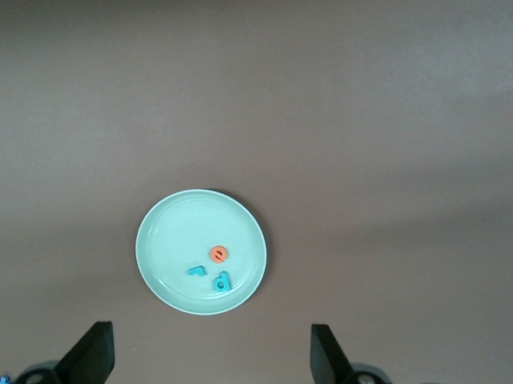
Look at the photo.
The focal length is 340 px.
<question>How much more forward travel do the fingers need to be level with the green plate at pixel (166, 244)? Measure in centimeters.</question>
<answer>About 36.1 centimeters.</answer>
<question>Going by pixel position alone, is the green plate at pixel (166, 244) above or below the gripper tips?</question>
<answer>Above.</answer>
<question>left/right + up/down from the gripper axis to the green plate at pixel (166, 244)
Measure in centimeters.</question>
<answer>Left: 9.7 centimeters, then down: 3.6 centimeters.</answer>
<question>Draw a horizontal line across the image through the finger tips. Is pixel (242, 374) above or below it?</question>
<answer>Below.</answer>
